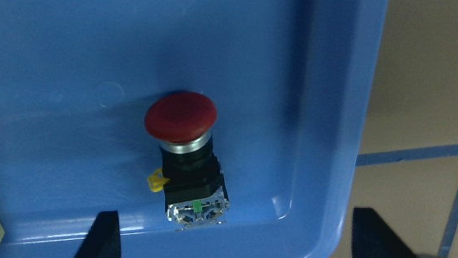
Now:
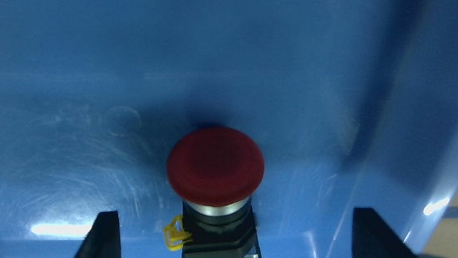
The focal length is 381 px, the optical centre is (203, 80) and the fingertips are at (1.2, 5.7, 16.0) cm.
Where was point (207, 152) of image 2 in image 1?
[174, 107]
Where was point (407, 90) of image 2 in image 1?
[317, 48]
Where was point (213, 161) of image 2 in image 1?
[179, 112]
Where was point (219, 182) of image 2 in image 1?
[184, 124]
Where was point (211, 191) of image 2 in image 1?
[178, 130]
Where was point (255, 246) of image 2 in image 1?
[222, 187]
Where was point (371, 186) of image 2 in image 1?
[306, 150]
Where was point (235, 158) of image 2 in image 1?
[195, 108]
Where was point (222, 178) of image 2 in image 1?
[185, 121]
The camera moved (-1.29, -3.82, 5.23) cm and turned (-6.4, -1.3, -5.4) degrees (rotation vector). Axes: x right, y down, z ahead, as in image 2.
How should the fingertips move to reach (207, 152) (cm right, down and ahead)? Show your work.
Match in image 1: (174, 107)
Lens distortion: small
Corrected for the turn = (174, 107) rotated by (6.4, 1.3, 5.4) degrees = (182, 62)
Shift in y = 62 - 152 = -90 px
Pixels from centre = 62 - 80 = -18 px
Depth = (focal length × move down - pixels from centre × move ahead) / shift = (381 × (-3.82) - (-18) × 5.23) / (-90) = (-1455.42 - (-94.14)) / (-90) = -1361.28 / (-90) = 15.1 cm
Right of the camera = (x - centre x) × depth / focal length = (207 - 203) × 15.1 / 381 = 0.2 cm
Down from the camera = (y - centre y) × depth / focal length = (152 - 80) × 15.1 / 381 = 2.9 cm
From the fingertips = (right, down, depth) - fingertips = (0.2, 2.9, 15.1) - (1.2, 5.7, 16.0) = (-1.0, -2.8, -0.9) cm
Is that point where the fingertips would close? no
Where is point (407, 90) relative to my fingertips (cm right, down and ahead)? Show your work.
Match in image 1: (317, 48)
Lens distortion: small
Corrected for the turn = (317, 48) rotated by (6.4, 1.3, 5.4) degrees = (333, 16)
Shift in x = 333 - 407 = -74 px
Pixels from centre = 333 - 203 = 130 px
Depth = (focal length × move right - pixels from centre × move ahead) / shift = (381 × (-1.29) - 130 × 5.23) / (-74) = (-491.49 - 679.9) / (-74) = -1171.39 / (-74) = 15.8 cm
Right of the camera = (x - centre x) × depth / focal length = (407 - 203) × 15.8 / 381 = 8.5 cm
Down from the camera = (y - centre y) × depth / focal length = (90 - 80) × 15.8 / 381 = 0.4 cm
From the fingertips = (right, down, depth) - fingertips = (8.5, 0.4, 15.8) - (1.2, 5.7, 16.0) = (7.3, -5.3, -0.2) cm
Is that point where the fingertips would close? no
